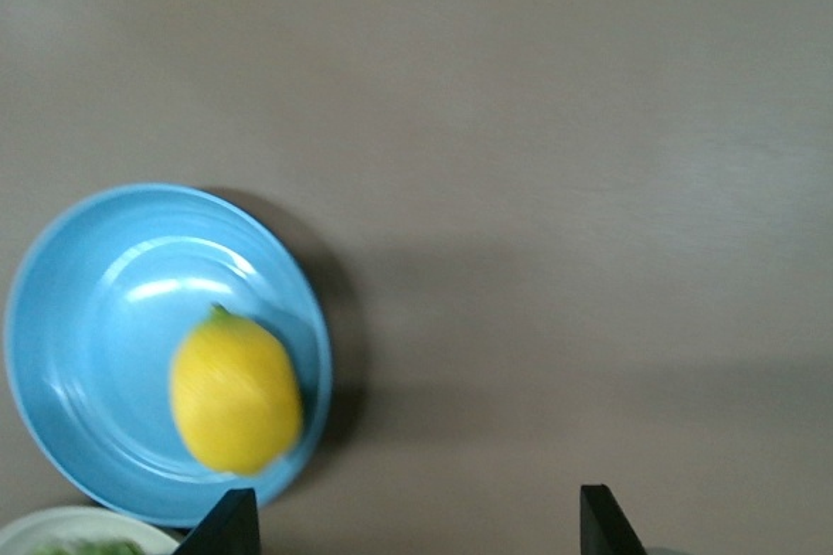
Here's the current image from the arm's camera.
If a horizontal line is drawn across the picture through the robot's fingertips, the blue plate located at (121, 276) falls above it.
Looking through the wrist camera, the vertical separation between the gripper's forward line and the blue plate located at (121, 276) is 5 centimeters up.
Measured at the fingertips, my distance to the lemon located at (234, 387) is 16 centimeters.
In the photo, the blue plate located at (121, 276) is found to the left of the gripper.
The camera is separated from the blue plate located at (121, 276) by 33 centimeters.
